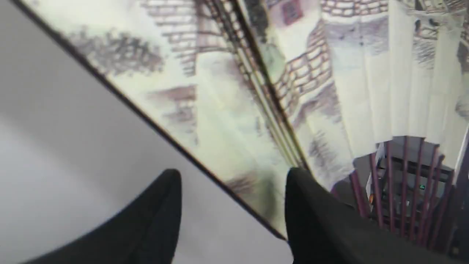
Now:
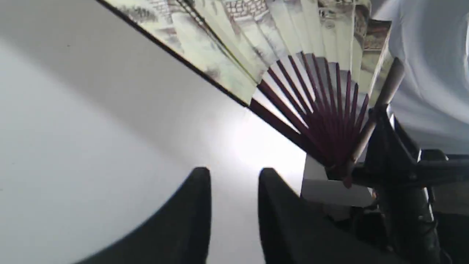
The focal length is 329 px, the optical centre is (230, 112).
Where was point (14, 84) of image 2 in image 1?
out of view
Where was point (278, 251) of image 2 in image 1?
on the gripper
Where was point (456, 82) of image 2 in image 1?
out of view
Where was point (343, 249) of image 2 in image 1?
on the gripper
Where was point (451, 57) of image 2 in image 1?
out of view
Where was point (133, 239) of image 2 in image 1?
on the gripper
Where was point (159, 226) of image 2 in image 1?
on the gripper
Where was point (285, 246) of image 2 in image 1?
on the gripper
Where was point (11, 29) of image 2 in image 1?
out of view
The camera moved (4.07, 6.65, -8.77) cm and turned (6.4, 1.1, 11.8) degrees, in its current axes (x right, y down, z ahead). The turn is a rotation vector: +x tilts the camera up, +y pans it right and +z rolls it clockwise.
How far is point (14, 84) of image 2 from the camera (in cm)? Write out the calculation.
Same point in image 1: out of view, so can't triangulate
Estimated depth ≈ 25.3 cm
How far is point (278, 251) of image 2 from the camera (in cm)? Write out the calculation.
Same point in image 1: it moves with the camera, so can't triangulate
Estimated depth ≈ 9.2 cm
